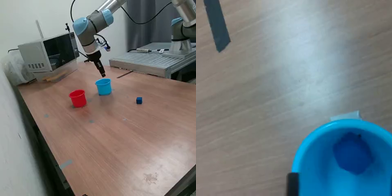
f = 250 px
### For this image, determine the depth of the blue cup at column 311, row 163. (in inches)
9.6

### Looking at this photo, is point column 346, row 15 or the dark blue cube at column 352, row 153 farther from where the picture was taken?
point column 346, row 15

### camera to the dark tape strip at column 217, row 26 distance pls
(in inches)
13.7

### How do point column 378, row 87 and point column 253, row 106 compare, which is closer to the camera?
point column 378, row 87

